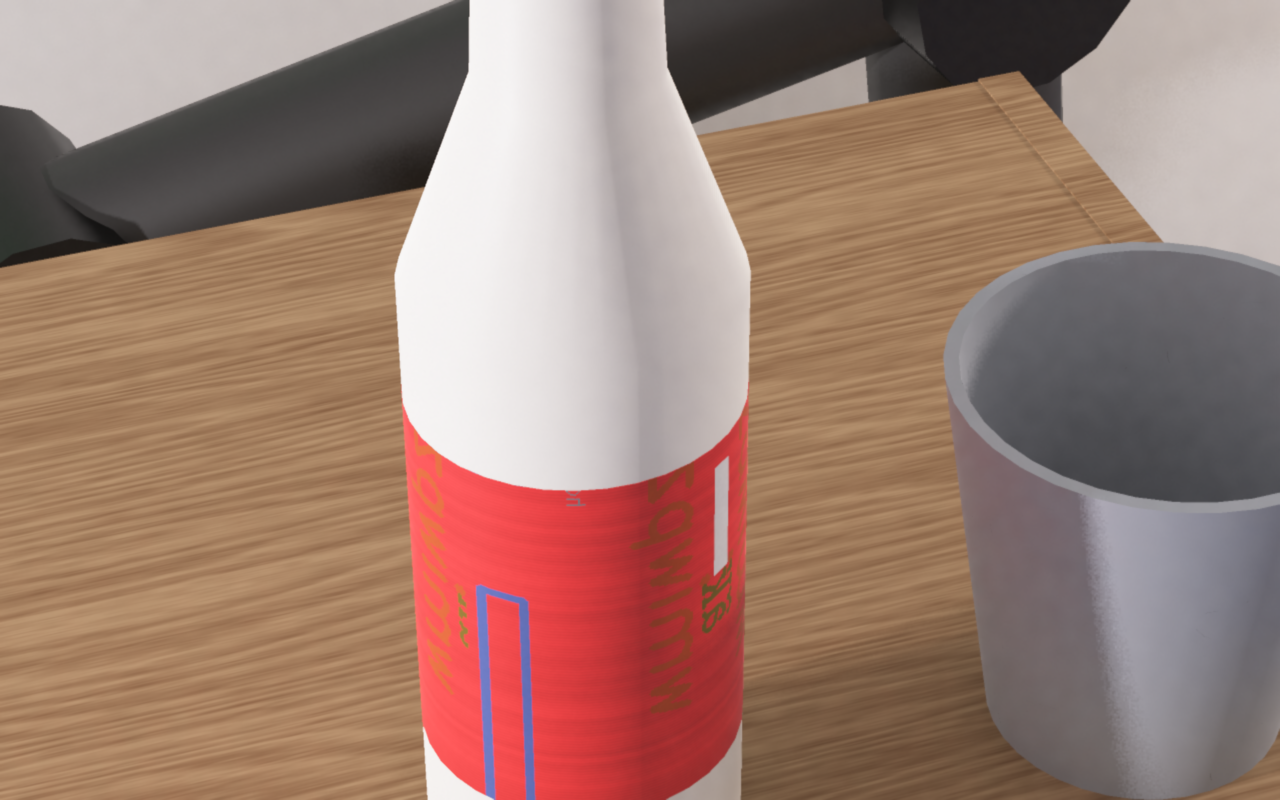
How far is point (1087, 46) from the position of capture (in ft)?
3.037

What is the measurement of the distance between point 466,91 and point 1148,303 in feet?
0.613

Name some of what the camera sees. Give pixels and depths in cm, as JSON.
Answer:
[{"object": "cup", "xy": [1113, 583], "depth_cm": 59.0}]

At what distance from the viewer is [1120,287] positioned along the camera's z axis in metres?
0.643

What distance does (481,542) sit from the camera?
21.31 inches

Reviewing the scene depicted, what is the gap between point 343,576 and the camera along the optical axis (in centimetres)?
69.0

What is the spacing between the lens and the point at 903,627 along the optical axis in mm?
675

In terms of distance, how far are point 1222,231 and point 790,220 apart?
23.03 inches

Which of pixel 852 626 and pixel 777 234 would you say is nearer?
pixel 852 626

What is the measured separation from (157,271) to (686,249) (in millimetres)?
293

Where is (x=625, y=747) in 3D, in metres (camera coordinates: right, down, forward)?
(-0.003, 0.062, 0.565)

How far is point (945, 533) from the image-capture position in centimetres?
70.0

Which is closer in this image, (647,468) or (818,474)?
(647,468)

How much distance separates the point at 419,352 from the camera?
0.529 m

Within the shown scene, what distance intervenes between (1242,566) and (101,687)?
237 millimetres

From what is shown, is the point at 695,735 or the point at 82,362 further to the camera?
the point at 82,362

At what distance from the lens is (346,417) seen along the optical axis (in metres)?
0.735

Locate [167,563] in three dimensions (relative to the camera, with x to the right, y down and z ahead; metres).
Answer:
(-0.103, 0.036, 0.693)
